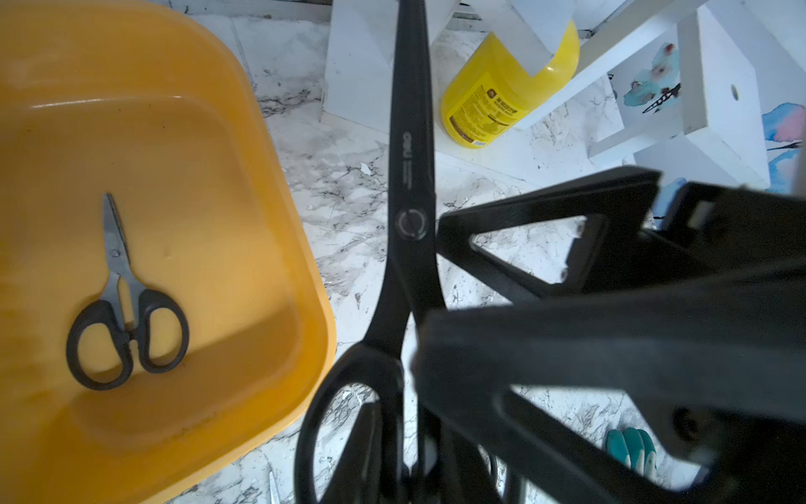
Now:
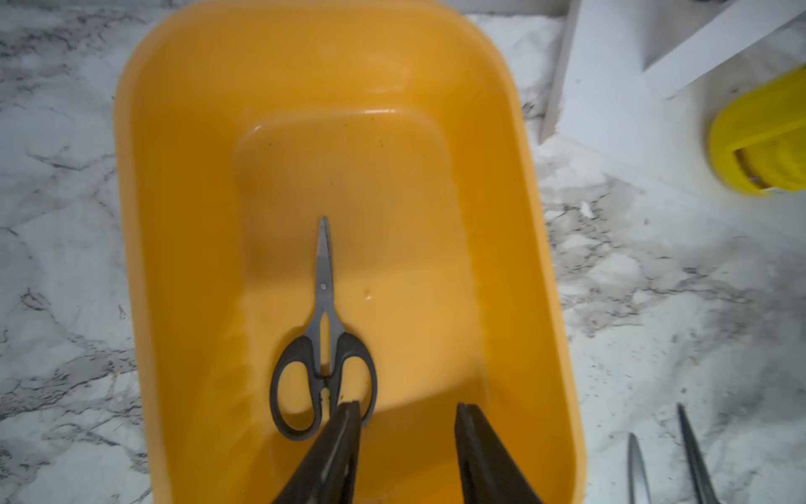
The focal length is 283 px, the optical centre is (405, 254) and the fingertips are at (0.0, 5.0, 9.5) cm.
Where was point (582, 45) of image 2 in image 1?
[336, 43]
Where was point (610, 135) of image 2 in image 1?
[369, 111]
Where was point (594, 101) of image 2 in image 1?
[352, 86]
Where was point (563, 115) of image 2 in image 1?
[327, 97]
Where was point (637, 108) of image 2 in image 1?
[387, 91]
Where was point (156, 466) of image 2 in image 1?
out of view
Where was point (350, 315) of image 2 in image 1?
[150, 275]
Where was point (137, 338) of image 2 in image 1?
out of view
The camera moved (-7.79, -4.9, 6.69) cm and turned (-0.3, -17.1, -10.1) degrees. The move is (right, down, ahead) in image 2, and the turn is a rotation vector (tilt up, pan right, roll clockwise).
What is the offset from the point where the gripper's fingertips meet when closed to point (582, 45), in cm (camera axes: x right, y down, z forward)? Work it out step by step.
Same point in image 1: (336, 43)
Lens distortion: small
With the camera's turn undone = (336, 43) rotated by (0.3, 17.1, 10.1) degrees = (459, 41)
Disparity in x = 459 - 582 = -123 px
Pixels from centre = 459 - 405 = 54 px
Depth = (focal length × move right - pixels from centre × move ahead) / disparity = (283 × (-7.79) - 54 × 6.69) / (-123) = (-2204.57 - 361.26) / (-123) = -2565.83 / (-123) = 20.9 cm
Right of the camera ≈ 13.1 cm
Down from the camera ≈ -14.5 cm
Offset = (right, down, depth) - fingertips = (13.1, -14.5, 20.9) - (0.0, 5.0, 9.5) = (13.1, -19.5, 11.4) cm
Between the fingers? no
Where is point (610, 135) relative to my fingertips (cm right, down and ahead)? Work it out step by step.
Same point in image 1: (369, 111)
Lens distortion: small
With the camera's turn undone = (369, 111) rotated by (0.3, 17.1, 10.1) degrees = (480, 110)
Disparity in x = 480 - 610 = -130 px
Pixels from centre = 480 - 405 = 75 px
Depth = (focal length × move right - pixels from centre × move ahead) / disparity = (283 × (-7.79) - 75 × 6.69) / (-130) = (-2204.57 - 501.75) / (-130) = -2706.32 / (-130) = 20.8 cm
Right of the camera ≈ 15.1 cm
Down from the camera ≈ -8.3 cm
Offset = (right, down, depth) - fingertips = (15.1, -8.3, 20.8) - (0.0, 5.0, 9.5) = (15.1, -13.3, 11.3) cm
Between the fingers? no
